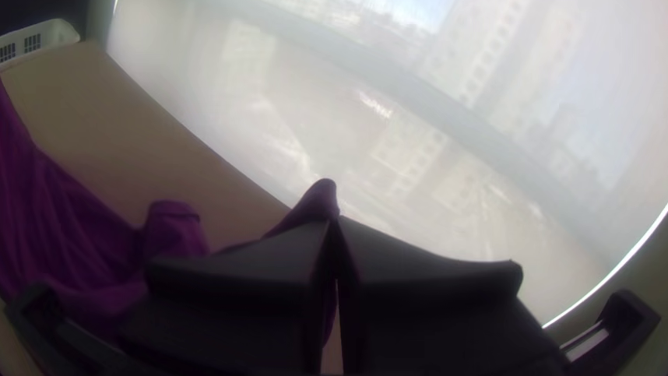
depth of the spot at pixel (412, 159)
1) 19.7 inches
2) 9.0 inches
1) 19.7 inches
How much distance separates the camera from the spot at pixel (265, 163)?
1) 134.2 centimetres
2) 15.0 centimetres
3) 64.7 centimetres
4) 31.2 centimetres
3) 64.7 centimetres
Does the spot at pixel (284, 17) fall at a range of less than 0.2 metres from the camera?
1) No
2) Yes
1) No
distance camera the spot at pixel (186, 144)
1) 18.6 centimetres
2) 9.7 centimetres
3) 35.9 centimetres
3) 35.9 centimetres
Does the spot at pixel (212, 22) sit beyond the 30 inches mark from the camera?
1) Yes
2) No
2) No
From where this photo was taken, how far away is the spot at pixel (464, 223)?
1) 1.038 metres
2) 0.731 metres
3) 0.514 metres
3) 0.514 metres
